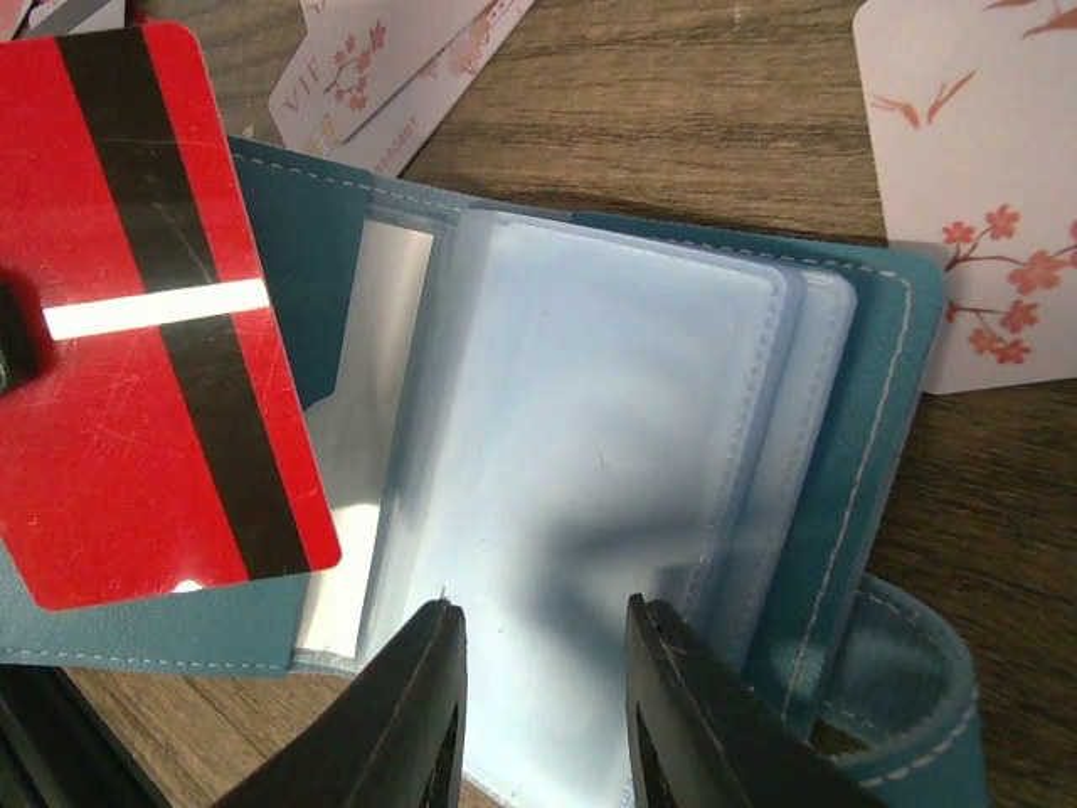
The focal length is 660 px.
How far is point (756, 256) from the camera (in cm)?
9.3
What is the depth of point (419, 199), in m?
0.123
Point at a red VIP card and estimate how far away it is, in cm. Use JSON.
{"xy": [159, 472], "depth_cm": 10.4}
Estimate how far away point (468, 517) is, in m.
0.116
